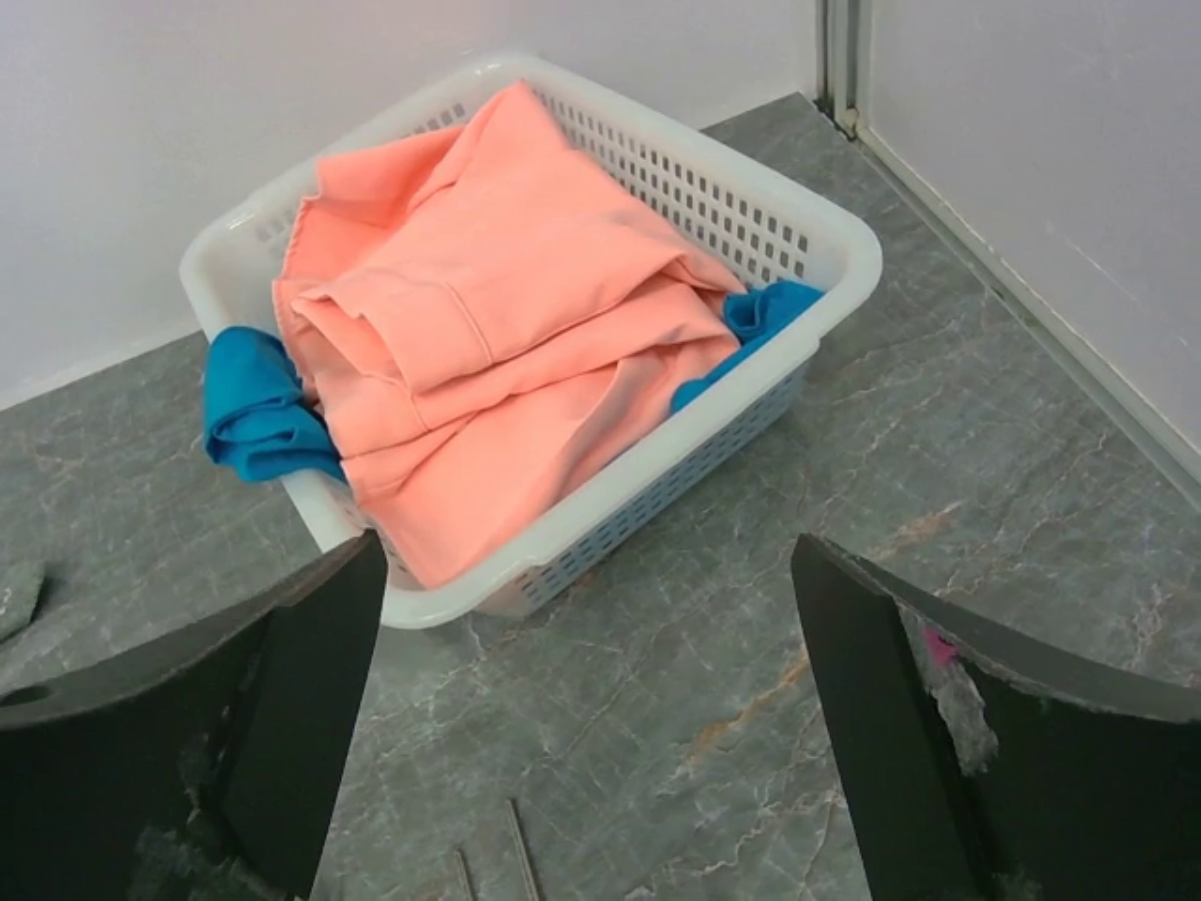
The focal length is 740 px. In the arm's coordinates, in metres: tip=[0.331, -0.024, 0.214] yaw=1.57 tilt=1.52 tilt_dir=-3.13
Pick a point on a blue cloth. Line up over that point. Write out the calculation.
Blue cloth: at (259, 427)
Where the gripper would land: (717, 785)
Gap right in the picture ≈ -0.173 m
Gap up in the picture ≈ 0.133 m
Picture right, in the arm's axes = (cos(yaw), sin(yaw)) = (cos(1.57), sin(1.57)) = (0.001, 1.000)
Picture up, in the arm's axes = (-sin(yaw), cos(yaw)) = (-1.000, 0.001)
Move = gap right × picture right + gap up × picture up = -0.173 × (0.001, 1.000) + 0.133 × (-1.000, 0.001) = (-0.133, -0.173) m
New position = tip + move = (0.331, -0.024) + (-0.133, -0.173) = (0.198, -0.197) m
Length of the move = √((-0.133)² + (-0.173)²) = 0.218 m
Lined up to begin with (within 0.02 m)? 0.218 ≥ 0.02, so no
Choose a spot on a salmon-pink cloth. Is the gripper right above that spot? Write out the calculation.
Salmon-pink cloth: at (494, 318)
Where the gripper would land: (717, 785)
Gap right in the picture ≈ -0.067 m
Gap up in the picture ≈ 0.177 m
Picture right, in the arm's axes = (cos(yaw), sin(yaw)) = (cos(1.57), sin(1.57)) = (0.001, 1.000)
Picture up, in the arm's axes = (-sin(yaw), cos(yaw)) = (-1.000, 0.001)
Move = gap right × picture right + gap up × picture up = -0.067 × (0.001, 1.000) + 0.177 × (-1.000, 0.001) = (-0.177, -0.067) m
New position = tip + move = (0.331, -0.024) + (-0.177, -0.067) = (0.154, -0.091) m
Length of the move = √((-0.177)² + (-0.067)²) = 0.189 m
Lined up (within 0.02 m)? 0.189 ≥ 0.02, so no
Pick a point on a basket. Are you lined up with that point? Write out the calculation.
Basket: at (753, 216)
Where the gripper would land: (717, 785)
Gap right in the picture ≈ 0.056 m
Gap up in the picture ≈ 0.239 m
Picture right, in the arm's axes = (cos(yaw), sin(yaw)) = (cos(1.57), sin(1.57)) = (0.001, 1.000)
Picture up, in the arm's axes = (-sin(yaw), cos(yaw)) = (-1.000, 0.001)
Move = gap right × picture right + gap up × picture up = 0.056 × (0.001, 1.000) + 0.239 × (-1.000, 0.001) = (-0.239, 0.056) m
New position = tip + move = (0.331, -0.024) + (-0.239, 0.056) = (0.092, 0.032) m
Length of the move = √((-0.239)² + 0.056²) = 0.245 m
Lined up (within 0.02 m)? 0.245 ≥ 0.02, so no
